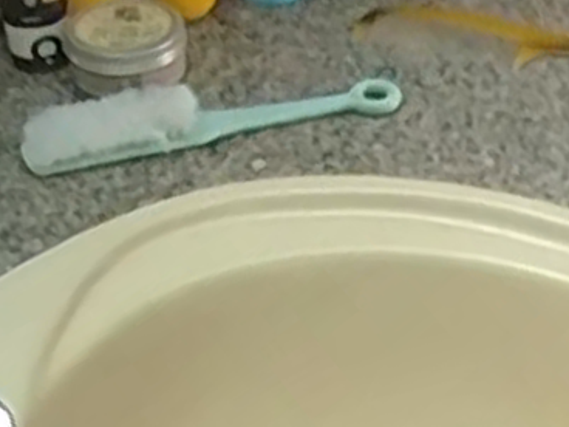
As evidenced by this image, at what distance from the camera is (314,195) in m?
0.515

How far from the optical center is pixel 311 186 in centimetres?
52.1

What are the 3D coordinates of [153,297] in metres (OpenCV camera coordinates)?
(-0.058, 0.037, 0.473)

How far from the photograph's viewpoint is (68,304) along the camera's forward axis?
18.14 inches

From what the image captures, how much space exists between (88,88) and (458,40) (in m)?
0.225

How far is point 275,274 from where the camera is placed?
49.0cm

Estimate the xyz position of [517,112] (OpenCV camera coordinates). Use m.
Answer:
(0.129, -0.056, 0.586)

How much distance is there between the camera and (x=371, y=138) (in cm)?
57.3

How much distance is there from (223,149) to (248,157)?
0.55 inches

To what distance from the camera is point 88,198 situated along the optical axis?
538mm

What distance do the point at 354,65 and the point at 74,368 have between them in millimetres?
272

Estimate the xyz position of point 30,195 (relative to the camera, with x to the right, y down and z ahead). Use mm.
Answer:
(-128, -9, 536)

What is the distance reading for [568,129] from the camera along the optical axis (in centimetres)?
57.3

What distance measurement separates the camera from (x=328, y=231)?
502 millimetres

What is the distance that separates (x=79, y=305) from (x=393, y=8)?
0.323m

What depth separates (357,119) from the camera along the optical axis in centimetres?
58.5

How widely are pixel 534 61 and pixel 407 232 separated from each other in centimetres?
18.3
